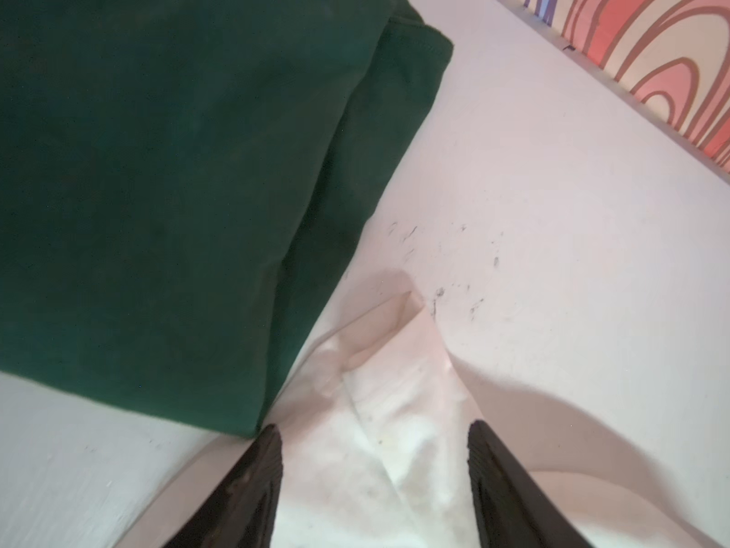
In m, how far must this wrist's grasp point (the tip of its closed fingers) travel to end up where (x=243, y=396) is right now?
0.06

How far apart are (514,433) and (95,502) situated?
20.7 centimetres

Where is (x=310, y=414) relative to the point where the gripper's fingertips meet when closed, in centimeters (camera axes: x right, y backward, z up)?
(-2.8, -5.9, -1.6)

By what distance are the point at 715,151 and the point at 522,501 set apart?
38.5cm

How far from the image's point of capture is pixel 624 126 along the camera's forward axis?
230 mm

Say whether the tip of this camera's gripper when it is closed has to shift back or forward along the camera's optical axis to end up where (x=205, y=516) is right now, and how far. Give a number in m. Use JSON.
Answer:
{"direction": "back", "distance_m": 0.033}

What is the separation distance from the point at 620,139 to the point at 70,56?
32.0cm

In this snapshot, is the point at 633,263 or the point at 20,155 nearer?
the point at 20,155

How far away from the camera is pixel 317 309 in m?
0.16

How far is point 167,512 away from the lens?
136 millimetres

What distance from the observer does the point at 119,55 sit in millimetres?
109

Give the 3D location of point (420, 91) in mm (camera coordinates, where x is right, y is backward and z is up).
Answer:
(32, -173, 97)

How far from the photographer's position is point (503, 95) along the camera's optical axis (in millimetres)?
204

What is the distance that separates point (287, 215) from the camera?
0.408 feet

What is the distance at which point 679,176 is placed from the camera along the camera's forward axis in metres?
0.24

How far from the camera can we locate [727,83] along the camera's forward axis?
22.8cm

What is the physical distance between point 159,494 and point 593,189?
0.995ft

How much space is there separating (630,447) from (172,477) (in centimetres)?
26.9

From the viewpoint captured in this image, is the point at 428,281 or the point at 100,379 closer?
the point at 100,379

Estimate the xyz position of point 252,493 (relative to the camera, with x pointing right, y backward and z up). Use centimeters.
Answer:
(-2.6, -7.1, -4.7)

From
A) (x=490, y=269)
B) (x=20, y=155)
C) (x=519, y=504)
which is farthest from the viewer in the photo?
(x=490, y=269)

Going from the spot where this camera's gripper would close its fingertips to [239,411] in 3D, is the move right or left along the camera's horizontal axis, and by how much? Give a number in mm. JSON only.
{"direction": "left", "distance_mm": 53}

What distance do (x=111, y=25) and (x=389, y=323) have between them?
6.31 inches

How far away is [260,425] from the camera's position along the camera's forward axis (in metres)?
0.14

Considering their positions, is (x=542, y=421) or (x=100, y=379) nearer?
(x=100, y=379)

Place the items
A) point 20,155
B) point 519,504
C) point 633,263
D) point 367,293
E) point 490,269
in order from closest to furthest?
point 519,504
point 20,155
point 367,293
point 490,269
point 633,263

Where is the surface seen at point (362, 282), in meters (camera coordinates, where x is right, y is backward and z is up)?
(-0.001, -0.167, -0.004)
